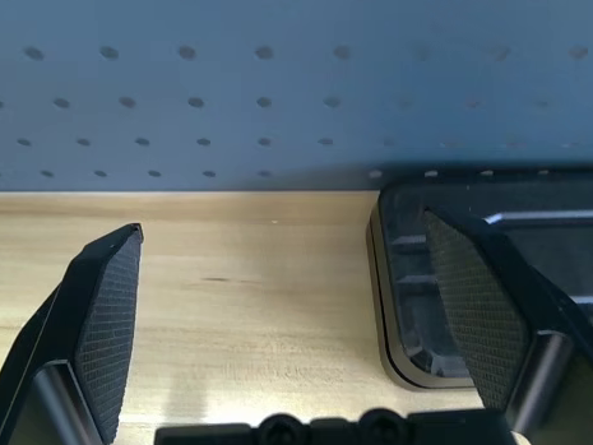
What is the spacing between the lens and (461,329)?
11.5cm

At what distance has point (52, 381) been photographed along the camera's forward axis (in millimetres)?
76

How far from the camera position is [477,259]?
10.6cm

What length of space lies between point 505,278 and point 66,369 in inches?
3.11

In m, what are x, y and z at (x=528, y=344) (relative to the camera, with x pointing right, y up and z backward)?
(0.039, -0.020, -0.088)

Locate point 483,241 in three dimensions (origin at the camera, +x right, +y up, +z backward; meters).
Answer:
(0.039, -0.004, -0.108)

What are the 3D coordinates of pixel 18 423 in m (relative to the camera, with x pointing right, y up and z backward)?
(-0.039, -0.028, -0.068)

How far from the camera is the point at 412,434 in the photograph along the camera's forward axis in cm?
7.0

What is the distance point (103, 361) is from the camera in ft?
0.296

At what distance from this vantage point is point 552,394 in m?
0.089

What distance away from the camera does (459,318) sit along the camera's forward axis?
116 mm

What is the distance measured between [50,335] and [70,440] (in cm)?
1.8

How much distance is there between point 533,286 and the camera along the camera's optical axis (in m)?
0.096

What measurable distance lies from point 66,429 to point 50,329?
17 mm

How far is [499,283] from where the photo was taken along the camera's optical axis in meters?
0.098
